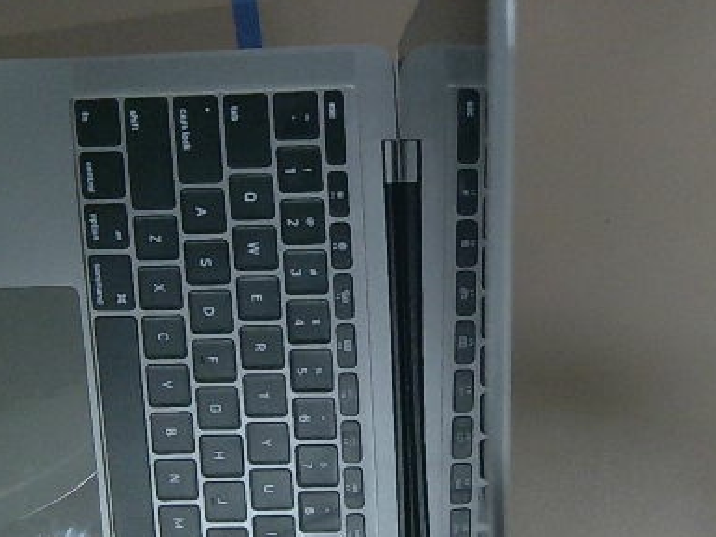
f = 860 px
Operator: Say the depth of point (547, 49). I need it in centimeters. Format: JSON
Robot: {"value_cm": 34.8}
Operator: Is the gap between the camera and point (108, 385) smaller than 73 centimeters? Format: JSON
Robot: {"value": true}
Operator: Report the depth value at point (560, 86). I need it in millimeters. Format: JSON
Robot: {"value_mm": 350}
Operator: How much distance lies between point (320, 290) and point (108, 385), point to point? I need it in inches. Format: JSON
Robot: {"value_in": 3.5}
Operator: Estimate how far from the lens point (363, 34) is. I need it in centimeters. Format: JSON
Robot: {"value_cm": 34.0}
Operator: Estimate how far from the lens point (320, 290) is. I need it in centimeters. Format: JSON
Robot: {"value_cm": 33.3}
